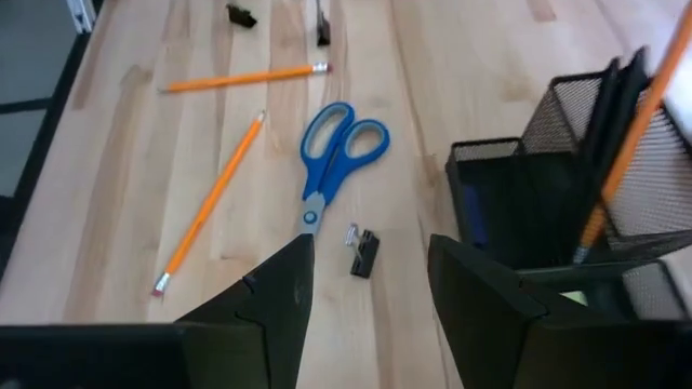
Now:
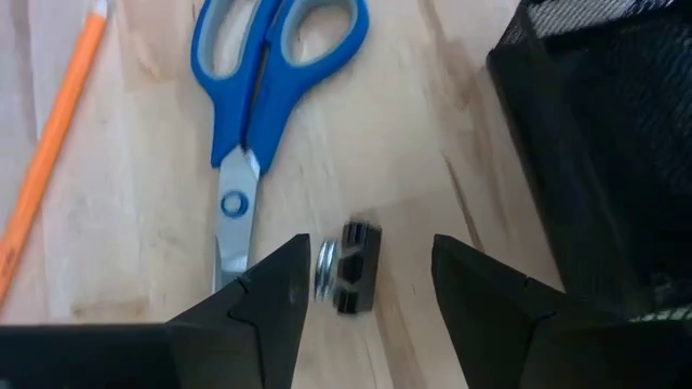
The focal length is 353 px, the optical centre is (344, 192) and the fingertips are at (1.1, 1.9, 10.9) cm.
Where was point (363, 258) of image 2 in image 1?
[367, 246]
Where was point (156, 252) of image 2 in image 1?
[266, 235]
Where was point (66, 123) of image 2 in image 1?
[233, 169]
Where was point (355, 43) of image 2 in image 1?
[381, 151]
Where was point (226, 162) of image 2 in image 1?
[309, 198]
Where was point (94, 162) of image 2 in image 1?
[243, 188]
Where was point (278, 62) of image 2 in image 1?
[342, 154]
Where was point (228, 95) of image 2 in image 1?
[316, 167]
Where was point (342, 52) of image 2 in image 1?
[374, 154]
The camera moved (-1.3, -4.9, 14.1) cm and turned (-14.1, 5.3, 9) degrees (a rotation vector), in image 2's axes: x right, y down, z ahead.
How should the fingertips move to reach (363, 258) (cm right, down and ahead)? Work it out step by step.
In image 1: (367, 246)
Lens distortion: small
With the camera's turn undone = (367, 246) rotated by (14.1, -5.3, -9) degrees = (336, 157)
Shift in y = 157 - 258 = -101 px
Pixels from centre = 157 - 192 = -35 px
Depth = (focal length * move down - pixels from centre * move ahead) / shift = (353 * (-4.9) - (-35) * 14.1) / (-101) = (-1729.7 - (-493.5)) / (-101) = -1236.2 / (-101) = 12.2 cm
Right of the camera = (x - centre x) * depth / focal length = (363 - 344) * 12.2 / 353 = 0.7 cm
Down from the camera = (y - centre y) * depth / focal length = (258 - 192) * 12.2 / 353 = 2.3 cm
From the fingertips = (right, down, depth) - fingertips = (0.7, 2.3, 12.2) - (1.1, 1.9, 10.9) = (-0.4, 0.4, 1.3) cm
Between the fingers? maybe
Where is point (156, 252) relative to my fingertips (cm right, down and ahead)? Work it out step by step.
In image 1: (266, 235)
Lens distortion: small
With the camera's turn undone = (266, 235) rotated by (14.1, -5.3, -9) degrees = (232, 163)
Shift in y = 163 - 252 = -89 px
Pixels from centre = 163 - 192 = -29 px
Depth = (focal length * move down - pixels from centre * move ahead) / shift = (353 * (-4.9) - (-29) * 14.1) / (-89) = (-1729.7 - (-408.9)) / (-89) = -1320.8 / (-89) = 14.8 cm
Right of the camera = (x - centre x) * depth / focal length = (156 - 344) * 14.8 / 353 = -7.9 cm
Down from the camera = (y - centre y) * depth / focal length = (252 - 192) * 14.8 / 353 = 2.5 cm
From the fingertips = (right, down, depth) - fingertips = (-7.9, 2.5, 14.8) - (1.1, 1.9, 10.9) = (-9.0, 0.6, 3.9) cm
Between the fingers? no
